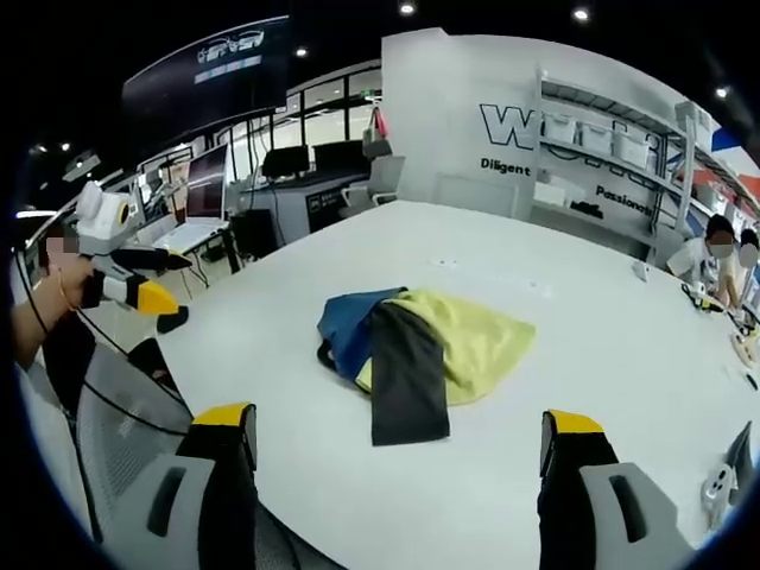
Taking the yellow garment at pixel <483, 343> as the reference point, is the blue cloth at pixel <344, 323> to the right or to the left in the picture? Return JSON. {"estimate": "left"}
Does the dark garment at pixel <410, 415> need to move down or up in the image so that it reaches the blue cloth at pixel <344, 323>? Return JSON. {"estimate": "up"}
Do you think the dark garment at pixel <410, 415> is too wide for the gripper fingers if they open to 20 cm? Return JSON. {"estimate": false}
Given the location of the dark garment at pixel <410, 415>, what camera-frame translation (left/right, up/down, forward/back) would bring the yellow garment at pixel <483, 343> to it? I need it in cm. Roughly is fine. Positive means left and down and forward. Return JSON. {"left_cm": 12, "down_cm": 7, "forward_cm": -9}
